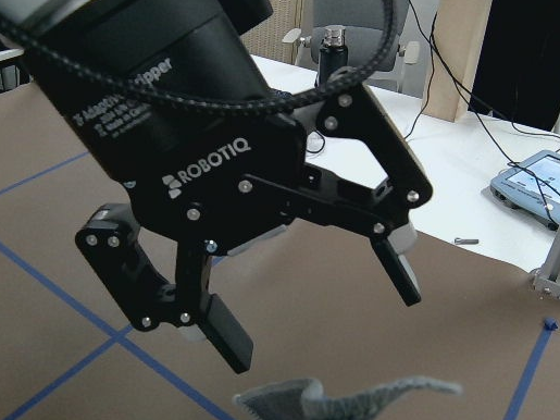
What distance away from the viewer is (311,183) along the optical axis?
22.6 centimetres

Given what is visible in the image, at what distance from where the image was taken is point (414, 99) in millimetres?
1390

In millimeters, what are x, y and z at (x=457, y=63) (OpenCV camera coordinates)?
(423, -350, 1200)

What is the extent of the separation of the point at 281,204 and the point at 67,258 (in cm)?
57.5

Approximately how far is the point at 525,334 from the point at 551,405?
0.305 ft

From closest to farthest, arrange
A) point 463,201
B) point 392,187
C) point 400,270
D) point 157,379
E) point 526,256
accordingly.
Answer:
point 392,187
point 400,270
point 157,379
point 526,256
point 463,201

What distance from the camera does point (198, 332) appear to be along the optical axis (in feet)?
0.855

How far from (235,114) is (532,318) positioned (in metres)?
0.561

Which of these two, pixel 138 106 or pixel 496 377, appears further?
pixel 496 377

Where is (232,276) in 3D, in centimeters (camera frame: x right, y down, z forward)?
(-6.4, 9.0, 67.5)

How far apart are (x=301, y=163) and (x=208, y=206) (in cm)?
4.5

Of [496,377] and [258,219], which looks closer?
[258,219]

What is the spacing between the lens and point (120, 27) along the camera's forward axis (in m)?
0.182

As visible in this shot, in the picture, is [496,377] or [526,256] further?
[526,256]

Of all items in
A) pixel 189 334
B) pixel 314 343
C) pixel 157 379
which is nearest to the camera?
pixel 189 334

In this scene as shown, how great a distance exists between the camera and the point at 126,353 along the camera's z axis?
574 millimetres

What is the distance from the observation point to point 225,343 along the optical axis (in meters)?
0.266

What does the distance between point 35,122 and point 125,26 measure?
0.993 meters

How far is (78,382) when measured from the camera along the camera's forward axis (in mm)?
544

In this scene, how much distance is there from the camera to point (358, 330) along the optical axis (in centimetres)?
60.3

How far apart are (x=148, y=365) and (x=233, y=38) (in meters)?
0.449

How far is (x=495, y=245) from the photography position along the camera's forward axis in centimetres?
89.1

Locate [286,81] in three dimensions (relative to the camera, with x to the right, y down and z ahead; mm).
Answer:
(19, -385, 1497)
